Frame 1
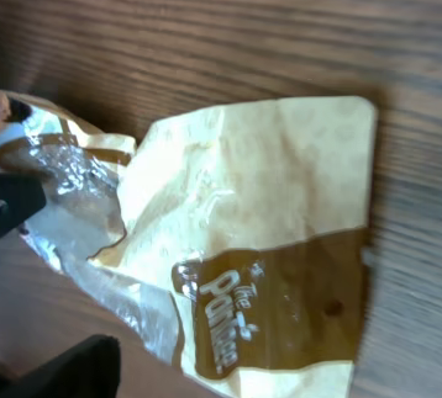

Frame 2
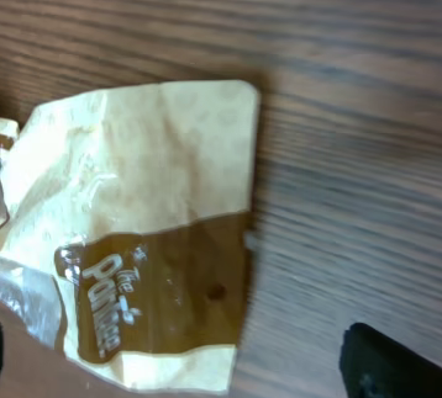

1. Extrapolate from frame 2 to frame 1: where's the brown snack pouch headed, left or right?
right
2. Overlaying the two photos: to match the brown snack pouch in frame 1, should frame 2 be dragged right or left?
right
